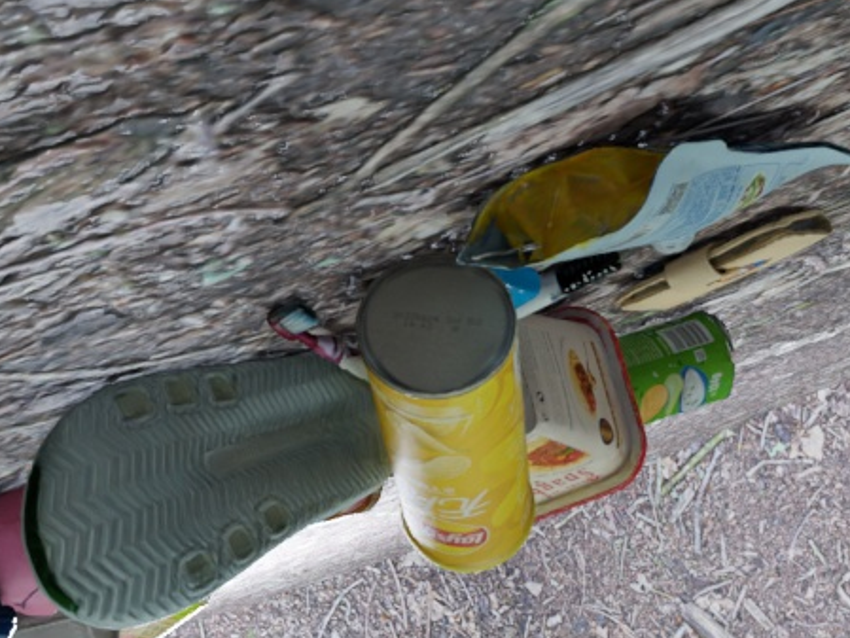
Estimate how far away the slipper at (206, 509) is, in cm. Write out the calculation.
Edges: (23, 539), (379, 422)
Real span across the line of sight: about 17.9 cm
Apparent span = sqrt((379 - 23)^2 + (539 - 422)^2) = 375 px
Focal length: about 1740 px
Depth = focal length * real span / apparent span = 1740 * 17.9 / 375 = 83.1 cm
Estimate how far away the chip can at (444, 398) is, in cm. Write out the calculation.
Edges: (420, 261), (496, 567)
Real span across the line of sight: about 14.9 cm
Apparent span = sqrt((496 - 420)^2 + (567 - 261)^2) = 315 px
Depth = focal length * real span / apparent span = 1740 * 14.9 / 315 = 82.3 cm
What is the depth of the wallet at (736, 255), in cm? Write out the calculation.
Edges: (617, 311), (825, 213)
Real span across the line of sight: about 13.4 cm
Apparent span = sqrt((825 - 617)^2 + (311 - 213)^2) = 230 px
Depth = focal length * real span / apparent span = 1740 * 13.4 / 230 = 101.4 cm
